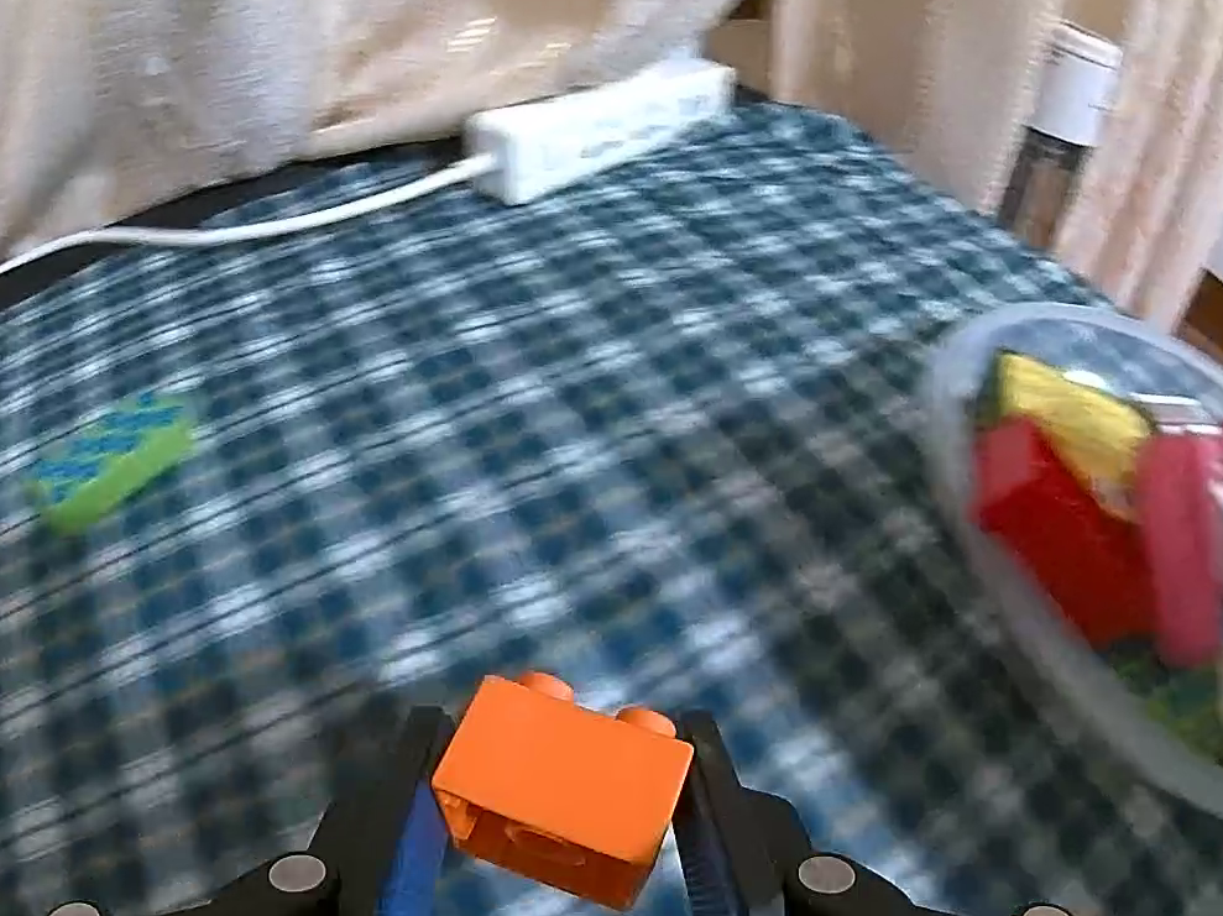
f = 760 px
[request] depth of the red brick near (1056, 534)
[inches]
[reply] about 6.6 inches
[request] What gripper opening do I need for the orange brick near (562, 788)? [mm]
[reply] about 32 millimeters
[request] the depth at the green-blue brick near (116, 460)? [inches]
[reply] about 8.8 inches
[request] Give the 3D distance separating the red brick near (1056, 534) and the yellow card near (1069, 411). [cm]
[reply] about 7.0 centimeters
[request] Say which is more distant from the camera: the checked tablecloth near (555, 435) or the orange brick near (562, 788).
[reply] the checked tablecloth
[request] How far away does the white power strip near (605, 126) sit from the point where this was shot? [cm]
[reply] about 36.2 centimeters
